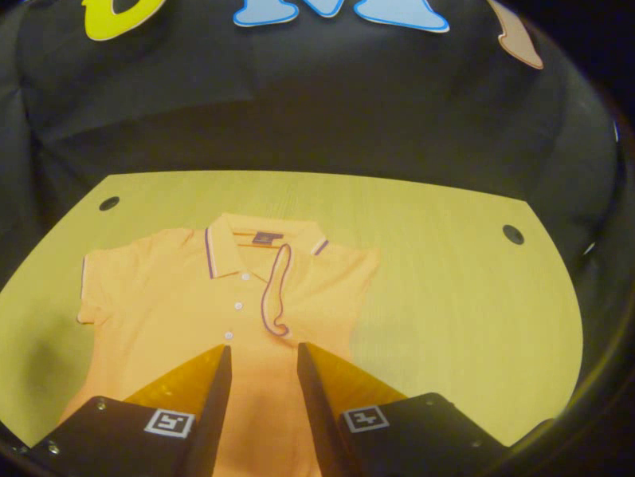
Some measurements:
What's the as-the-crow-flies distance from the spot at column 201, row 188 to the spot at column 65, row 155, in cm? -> Approx. 59.8 centimeters.
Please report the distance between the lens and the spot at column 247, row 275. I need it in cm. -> Approx. 31.6 centimeters.
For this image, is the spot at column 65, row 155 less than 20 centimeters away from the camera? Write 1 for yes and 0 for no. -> 0
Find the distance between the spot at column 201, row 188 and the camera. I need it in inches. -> Approx. 19.2 inches.
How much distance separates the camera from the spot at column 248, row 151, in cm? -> Approx. 51.1 centimeters.
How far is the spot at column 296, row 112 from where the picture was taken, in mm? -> Approx. 434 millimeters.
